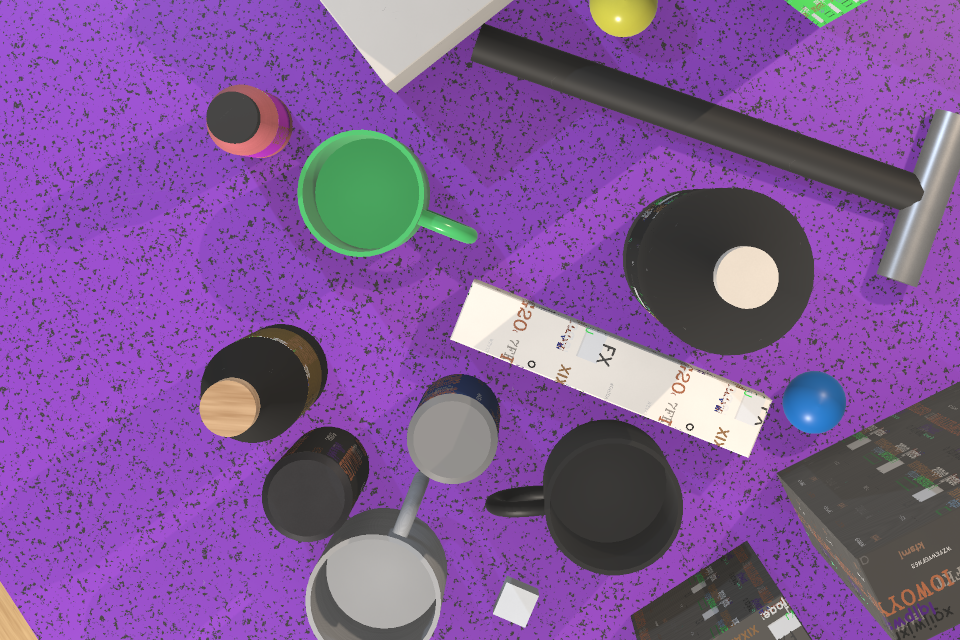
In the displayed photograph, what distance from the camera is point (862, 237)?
124.0cm

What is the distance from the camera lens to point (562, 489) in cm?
125.0

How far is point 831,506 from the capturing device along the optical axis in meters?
1.08

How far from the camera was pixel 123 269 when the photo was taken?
1.25 meters

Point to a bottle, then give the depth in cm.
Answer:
(262,383), 106.6 cm

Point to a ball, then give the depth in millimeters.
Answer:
[814,402], 1207 millimeters

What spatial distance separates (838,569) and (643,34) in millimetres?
361

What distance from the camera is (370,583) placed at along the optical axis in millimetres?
1256

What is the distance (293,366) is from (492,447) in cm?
12.4

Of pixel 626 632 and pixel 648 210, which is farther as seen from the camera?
pixel 626 632

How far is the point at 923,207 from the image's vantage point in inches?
47.69

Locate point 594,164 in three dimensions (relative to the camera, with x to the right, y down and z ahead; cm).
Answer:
(7.3, -10.0, 124.0)

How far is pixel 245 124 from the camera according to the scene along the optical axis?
1.12 metres

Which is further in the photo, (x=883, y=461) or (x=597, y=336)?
(x=597, y=336)

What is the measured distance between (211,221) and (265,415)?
8.43 inches

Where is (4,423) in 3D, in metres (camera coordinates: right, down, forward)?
(-0.310, 0.067, 1.259)

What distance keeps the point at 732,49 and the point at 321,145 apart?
27.4 centimetres

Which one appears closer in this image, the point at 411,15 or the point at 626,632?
the point at 411,15

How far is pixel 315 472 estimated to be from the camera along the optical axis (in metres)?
1.12
